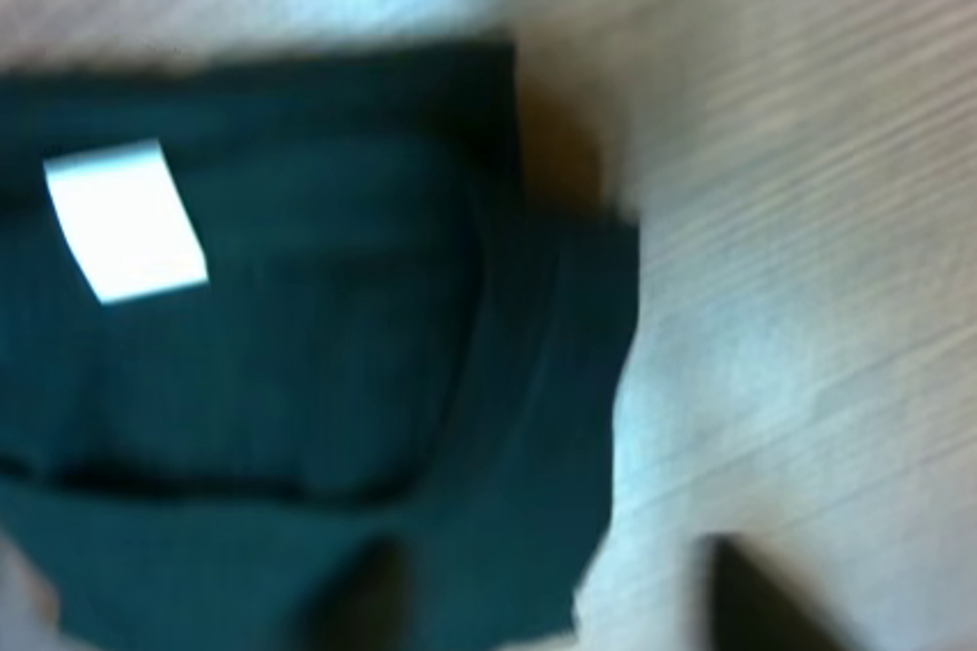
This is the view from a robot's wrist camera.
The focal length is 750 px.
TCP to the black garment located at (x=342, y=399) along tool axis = 127 millimeters.
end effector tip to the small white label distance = 180 millimeters.
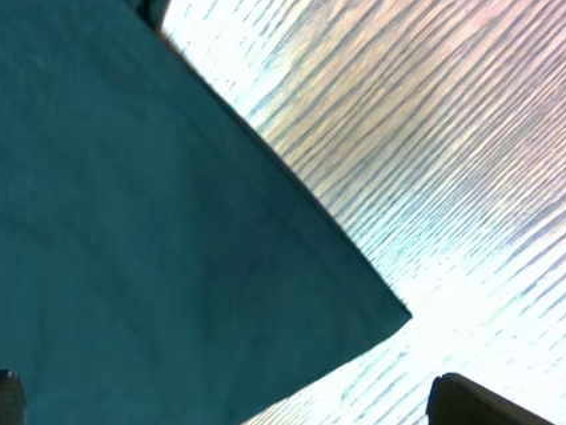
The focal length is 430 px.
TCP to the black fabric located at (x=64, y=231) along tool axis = 163 millimeters.
